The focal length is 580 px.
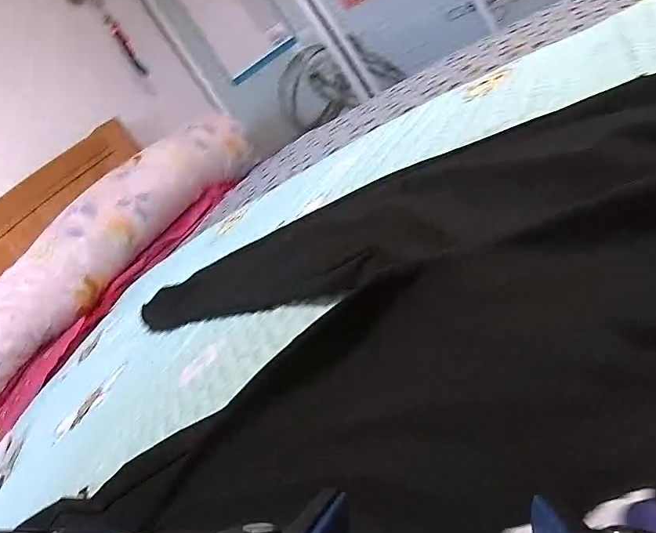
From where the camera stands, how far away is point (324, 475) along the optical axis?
0.763 ft

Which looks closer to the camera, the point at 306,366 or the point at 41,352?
the point at 306,366

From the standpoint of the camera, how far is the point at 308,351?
315 millimetres

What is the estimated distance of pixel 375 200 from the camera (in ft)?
1.781

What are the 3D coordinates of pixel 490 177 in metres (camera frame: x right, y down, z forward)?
(0.105, -0.061, 0.379)

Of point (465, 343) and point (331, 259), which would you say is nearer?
point (465, 343)

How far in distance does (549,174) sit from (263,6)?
255.4 centimetres

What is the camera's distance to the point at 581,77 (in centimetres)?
54.3

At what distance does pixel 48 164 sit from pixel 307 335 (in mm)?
1926

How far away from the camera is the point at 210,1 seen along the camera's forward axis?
102.86 inches

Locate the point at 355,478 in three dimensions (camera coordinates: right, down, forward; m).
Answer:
(0.009, 0.082, 0.218)

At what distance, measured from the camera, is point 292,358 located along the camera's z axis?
318 mm

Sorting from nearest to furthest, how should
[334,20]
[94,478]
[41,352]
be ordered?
1. [94,478]
2. [41,352]
3. [334,20]

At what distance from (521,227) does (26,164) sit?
6.923 ft

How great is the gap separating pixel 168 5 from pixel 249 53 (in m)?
0.529

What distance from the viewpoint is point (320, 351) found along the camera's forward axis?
311 millimetres

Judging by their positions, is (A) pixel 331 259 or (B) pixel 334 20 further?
(B) pixel 334 20

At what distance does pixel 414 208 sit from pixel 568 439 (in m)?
0.282

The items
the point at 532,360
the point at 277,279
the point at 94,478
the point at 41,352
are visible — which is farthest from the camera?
the point at 41,352

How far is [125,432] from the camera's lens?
1.606 feet

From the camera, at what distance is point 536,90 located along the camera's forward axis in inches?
23.39

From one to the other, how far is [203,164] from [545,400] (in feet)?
5.768

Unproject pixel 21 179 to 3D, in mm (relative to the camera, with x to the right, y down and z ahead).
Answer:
(-1119, -354, 1916)
